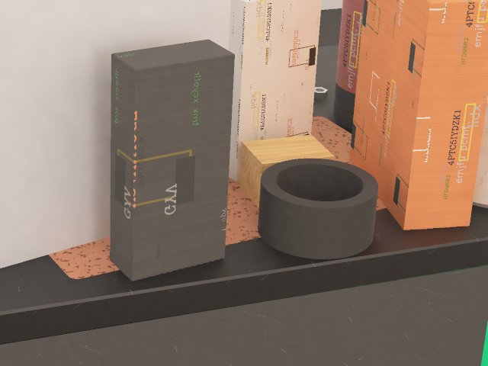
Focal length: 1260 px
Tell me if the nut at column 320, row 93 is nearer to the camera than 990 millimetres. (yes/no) No.
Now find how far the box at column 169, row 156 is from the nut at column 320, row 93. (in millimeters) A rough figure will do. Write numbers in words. Four hundred forty-seven millimetres.
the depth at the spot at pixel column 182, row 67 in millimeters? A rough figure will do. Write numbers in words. Nine hundred fifty-four millimetres.
